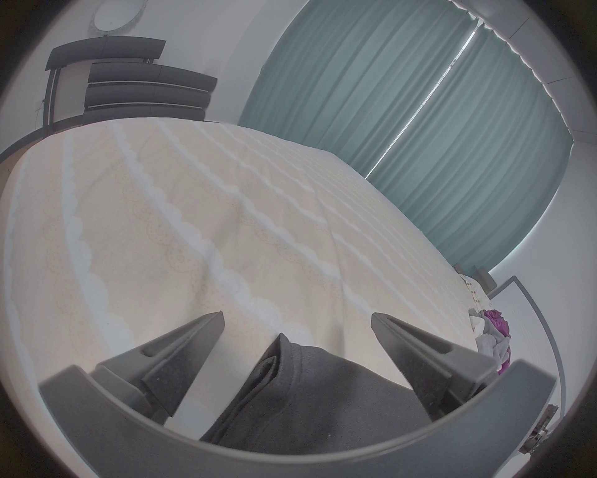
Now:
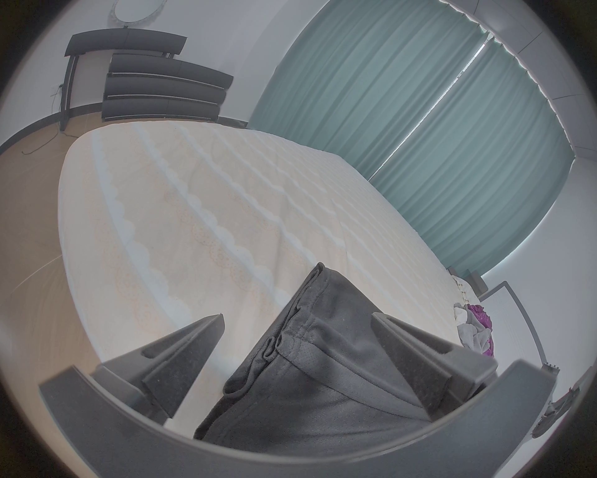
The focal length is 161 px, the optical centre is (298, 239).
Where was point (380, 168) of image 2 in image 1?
[377, 165]
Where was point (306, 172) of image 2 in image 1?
[286, 167]
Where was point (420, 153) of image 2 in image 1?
[419, 146]
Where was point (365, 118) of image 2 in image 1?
[357, 112]
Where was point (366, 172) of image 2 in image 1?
[362, 169]
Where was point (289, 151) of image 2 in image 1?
[267, 144]
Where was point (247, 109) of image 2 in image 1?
[235, 112]
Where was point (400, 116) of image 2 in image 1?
[394, 108]
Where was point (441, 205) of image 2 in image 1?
[444, 200]
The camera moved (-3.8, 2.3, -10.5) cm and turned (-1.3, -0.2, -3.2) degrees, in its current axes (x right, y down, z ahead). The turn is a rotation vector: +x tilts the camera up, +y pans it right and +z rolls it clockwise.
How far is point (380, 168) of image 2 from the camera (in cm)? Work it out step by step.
In image 1: (377, 165)
Lens distortion: too large to triangulate
Estimated depth ≈ 134.9 cm
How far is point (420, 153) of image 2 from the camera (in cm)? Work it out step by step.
In image 1: (419, 146)
Lens distortion: too large to triangulate
Estimated depth ≈ 110.9 cm
